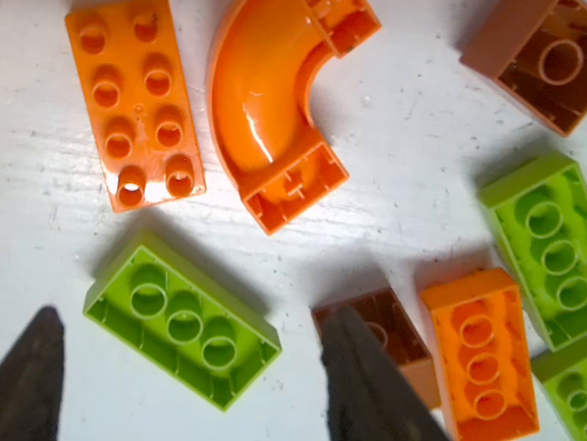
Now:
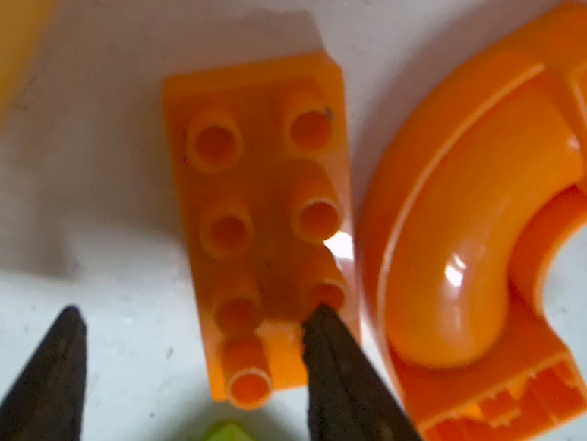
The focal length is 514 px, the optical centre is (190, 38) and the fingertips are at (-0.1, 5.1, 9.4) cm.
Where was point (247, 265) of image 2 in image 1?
[120, 116]
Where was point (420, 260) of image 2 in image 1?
[229, 101]
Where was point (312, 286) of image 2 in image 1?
[162, 120]
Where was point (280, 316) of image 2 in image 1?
[144, 147]
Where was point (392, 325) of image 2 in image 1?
[224, 146]
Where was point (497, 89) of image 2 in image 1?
out of view
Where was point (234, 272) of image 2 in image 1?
[113, 121]
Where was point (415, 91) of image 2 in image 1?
[222, 0]
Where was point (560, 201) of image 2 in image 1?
[314, 53]
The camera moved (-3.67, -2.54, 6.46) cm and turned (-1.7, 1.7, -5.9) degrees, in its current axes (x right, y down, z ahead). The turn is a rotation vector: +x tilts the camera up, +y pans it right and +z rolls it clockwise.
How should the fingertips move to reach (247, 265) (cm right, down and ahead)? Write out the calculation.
In image 1: (120, 116)
Lens distortion: small
Without the rotation = (120, 116) rotated by (1.7, -1.7, 5.9) degrees = (98, 92)
Disparity in y = 92 − 265 = -173 px
Pixels from centre = 92 − 38 = 54 px
Depth = (focal length × move down − pixels from centre × move ahead) ÷ disparity = (514 × (-2.54) − 54 × 6.46) ÷ (-173) = (-1305.56 − 348.84) ÷ (-173) = -1654.4 ÷ (-173) = 9.6 cm
Right of the camera ≈ 1.1 cm
Down from the camera ≈ 4.0 cm
From the fingertips = (right, down, depth) − fingertips = (1.1, 4.0, 9.6) − (-0.1, 5.1, 9.4) = (1.2, -1.1, 0.2) cm
Is that point where the fingertips would close? maybe
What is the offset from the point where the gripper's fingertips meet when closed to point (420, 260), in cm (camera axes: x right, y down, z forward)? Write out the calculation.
In image 1: (229, 101)
Lens distortion: small
Without the rotation = (229, 101) rotated by (1.7, -1.7, 5.9) degrees = (208, 88)
Disparity in x = 208 − 420 = -212 px
Pixels from centre = 208 − 190 = 18 px
Depth = (focal length × move right − pixels from centre × move ahead) ÷ disparity = (514 × (-3.67) − 18 × 6.46) ÷ (-212) = (-1886.38 − 116.28) ÷ (-212) = -2002.66 ÷ (-212) = 9.4 cm
Right of the camera ≈ 4.3 cm
Down from the camera ≈ 3.8 cm
From the fingertips = (right, down, depth) − fingertips = (4.3, 3.8, 9.4) − (-0.1, 5.1, 9.4) = (4.4, -1.3, 0.0) cm
Is that point where the fingertips would close? maybe
